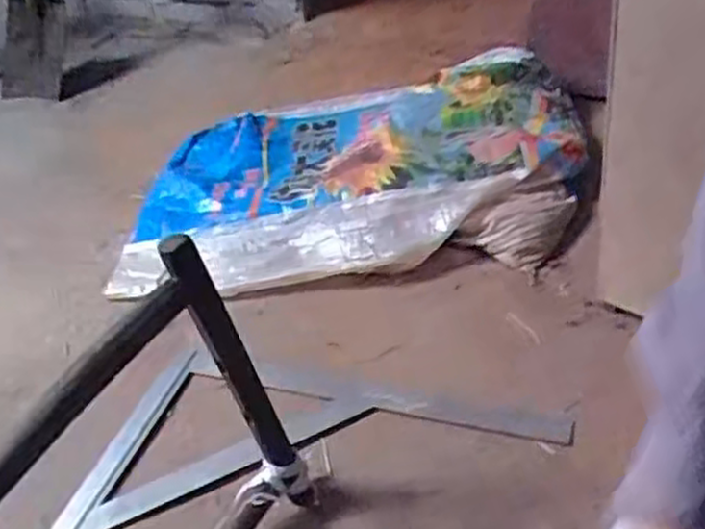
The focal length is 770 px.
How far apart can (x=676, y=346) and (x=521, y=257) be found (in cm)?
77.9

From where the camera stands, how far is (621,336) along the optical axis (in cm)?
106.4

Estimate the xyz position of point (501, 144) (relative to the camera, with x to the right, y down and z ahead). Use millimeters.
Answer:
(249, -199, 1281)

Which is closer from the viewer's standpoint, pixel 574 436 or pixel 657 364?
pixel 657 364

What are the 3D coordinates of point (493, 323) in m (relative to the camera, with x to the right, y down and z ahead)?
(0.213, 0.089, 1.145)

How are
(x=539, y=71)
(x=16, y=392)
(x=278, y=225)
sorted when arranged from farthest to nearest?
(x=539, y=71), (x=278, y=225), (x=16, y=392)

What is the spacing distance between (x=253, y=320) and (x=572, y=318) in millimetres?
484

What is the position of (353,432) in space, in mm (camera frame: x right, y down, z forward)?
(2, 226, 1024)

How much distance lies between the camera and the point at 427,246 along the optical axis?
1.215m

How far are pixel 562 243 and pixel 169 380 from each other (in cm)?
64.1

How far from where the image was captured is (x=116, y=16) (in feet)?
6.650

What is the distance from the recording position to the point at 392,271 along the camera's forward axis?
1225 mm

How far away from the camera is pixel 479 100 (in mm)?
1430

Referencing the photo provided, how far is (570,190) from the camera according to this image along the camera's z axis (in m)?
1.256

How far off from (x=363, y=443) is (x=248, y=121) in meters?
0.799

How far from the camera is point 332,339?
1.157 m

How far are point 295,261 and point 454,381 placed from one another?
1.103 feet

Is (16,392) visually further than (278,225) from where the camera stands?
No

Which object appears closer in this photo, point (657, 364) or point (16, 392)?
point (657, 364)

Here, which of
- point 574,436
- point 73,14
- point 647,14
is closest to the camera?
point 647,14

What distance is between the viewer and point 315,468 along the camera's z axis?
0.977 m

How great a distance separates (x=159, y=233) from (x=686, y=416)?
1098mm

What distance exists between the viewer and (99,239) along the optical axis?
141.3cm
